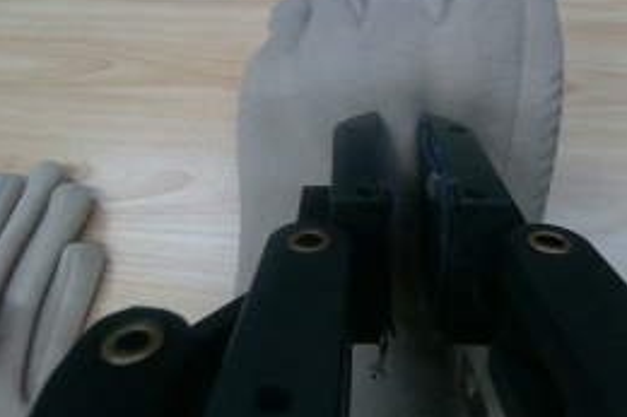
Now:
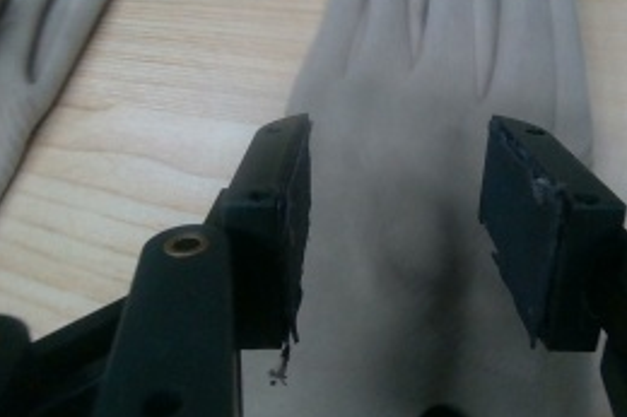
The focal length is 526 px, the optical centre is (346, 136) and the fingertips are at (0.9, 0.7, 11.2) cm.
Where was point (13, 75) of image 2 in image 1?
[8, 401]
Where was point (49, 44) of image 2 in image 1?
[42, 352]
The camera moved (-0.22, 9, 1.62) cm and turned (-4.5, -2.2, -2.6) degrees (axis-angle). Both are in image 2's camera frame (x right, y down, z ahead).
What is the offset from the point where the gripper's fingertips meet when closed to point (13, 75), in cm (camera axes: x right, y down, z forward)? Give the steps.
Same point in image 1: (8, 401)
Lens distortion: small
Corrected for the turn = (8, 401) rotated by (4.5, 2.2, 2.6) degrees = (37, 332)
Disparity in y = 332 - 75 = 257 px
Pixels from centre = 332 - 136 = 196 px
Depth = (focal length * move down - pixels from centre * move ahead) / disparity = (526 * 9 - 196 * 1.62) / 257 = (4734 - 317.52) / 257 = 4416.48 / 257 = 17.2 cm
Right of the camera = (x - centre x) * depth / focal length = (13 - 346) * 17.2 / 526 = -10.9 cm
Down from the camera = (y - centre y) * depth / focal length = (75 - 136) * 17.2 / 526 = -2.0 cm
Offset = (right, down, depth) - fingertips = (-10.9, -2.0, 17.2) - (0.9, 0.7, 11.2) = (-11.8, -2.7, 6.0) cm
Between the fingers? no
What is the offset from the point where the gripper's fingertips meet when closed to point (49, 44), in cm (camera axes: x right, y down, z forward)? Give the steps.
Same point in image 1: (42, 352)
Lens distortion: small
Corrected for the turn = (42, 352) rotated by (4.5, 2.2, 2.6) degrees = (68, 288)
Disparity in y = 288 - 44 = 244 px
Pixels from centre = 288 - 136 = 152 px
Depth = (focal length * move down - pixels from centre * move ahead) / disparity = (526 * 9 - 152 * 1.62) / 244 = (4734 - 246.24) / 244 = 4487.76 / 244 = 18.4 cm
Right of the camera = (x - centre x) * depth / focal length = (49 - 346) * 18.4 / 526 = -10.4 cm
Down from the camera = (y - centre y) * depth / focal length = (44 - 136) * 18.4 / 526 = -3.2 cm
Offset = (right, down, depth) - fingertips = (-10.4, -3.2, 18.4) - (0.9, 0.7, 11.2) = (-11.3, -3.9, 7.2) cm
Between the fingers? no
